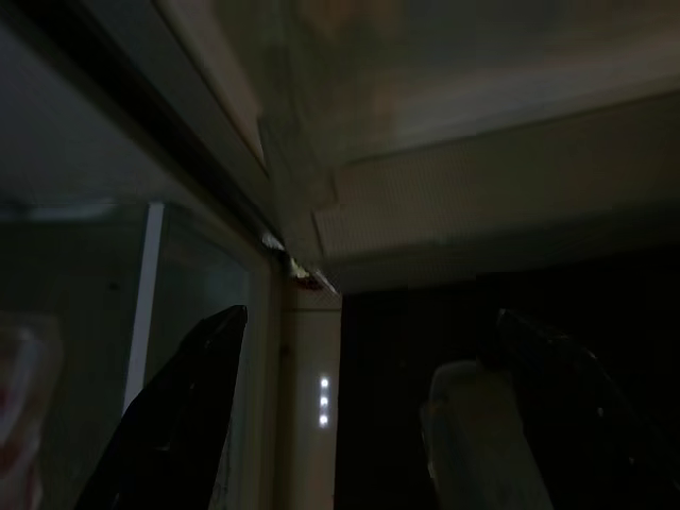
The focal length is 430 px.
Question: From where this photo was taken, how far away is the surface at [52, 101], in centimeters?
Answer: 24.4 centimeters.

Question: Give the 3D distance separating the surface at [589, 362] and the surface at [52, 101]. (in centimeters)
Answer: They're about 28.8 centimeters apart.

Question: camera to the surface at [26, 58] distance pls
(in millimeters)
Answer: The camera is 215 millimeters from the surface at [26, 58].

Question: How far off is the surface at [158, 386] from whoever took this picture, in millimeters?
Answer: The camera is 79 millimeters from the surface at [158, 386].

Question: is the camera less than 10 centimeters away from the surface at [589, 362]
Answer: yes

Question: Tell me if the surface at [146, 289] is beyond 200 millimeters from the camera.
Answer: yes

